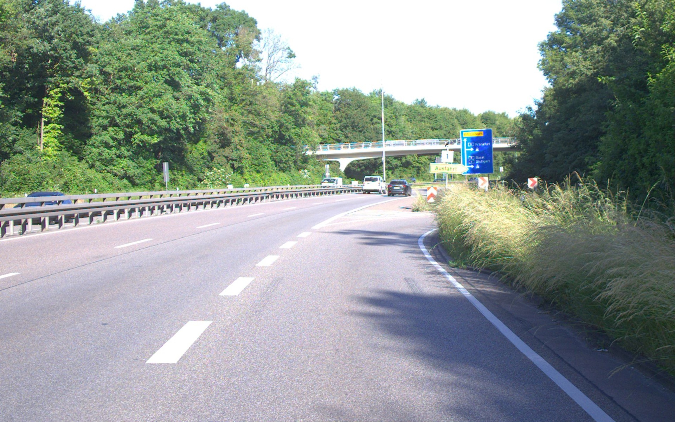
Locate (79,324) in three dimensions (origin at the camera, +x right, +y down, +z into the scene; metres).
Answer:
(-2.67, 1.22, 12.57)

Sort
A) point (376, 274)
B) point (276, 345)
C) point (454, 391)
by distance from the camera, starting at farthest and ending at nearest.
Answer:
point (376, 274)
point (276, 345)
point (454, 391)

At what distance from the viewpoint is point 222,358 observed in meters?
10.4

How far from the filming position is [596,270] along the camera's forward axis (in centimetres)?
1113

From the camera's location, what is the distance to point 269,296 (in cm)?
1585

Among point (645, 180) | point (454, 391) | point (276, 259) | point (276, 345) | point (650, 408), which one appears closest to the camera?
point (650, 408)

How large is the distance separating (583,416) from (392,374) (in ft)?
6.94

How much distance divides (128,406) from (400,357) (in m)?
3.05

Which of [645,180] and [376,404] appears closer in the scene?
[376,404]

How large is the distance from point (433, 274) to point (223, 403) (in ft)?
38.1

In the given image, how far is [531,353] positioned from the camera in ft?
35.5

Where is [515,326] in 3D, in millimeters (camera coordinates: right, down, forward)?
(1912, 1263, 12811)

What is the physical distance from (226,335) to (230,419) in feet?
13.6

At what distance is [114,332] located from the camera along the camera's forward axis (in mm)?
12025

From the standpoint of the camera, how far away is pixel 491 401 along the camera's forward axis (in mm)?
8427

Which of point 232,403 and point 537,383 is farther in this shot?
point 537,383

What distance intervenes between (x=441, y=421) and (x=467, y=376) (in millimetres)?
1786

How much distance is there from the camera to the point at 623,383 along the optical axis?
925cm

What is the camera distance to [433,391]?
29.1 ft

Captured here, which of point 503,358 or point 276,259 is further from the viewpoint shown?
point 276,259

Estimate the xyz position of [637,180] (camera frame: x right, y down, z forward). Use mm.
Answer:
(7135, -621, 28475)

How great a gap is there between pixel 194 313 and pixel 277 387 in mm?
4826

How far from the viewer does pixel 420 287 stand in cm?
1749
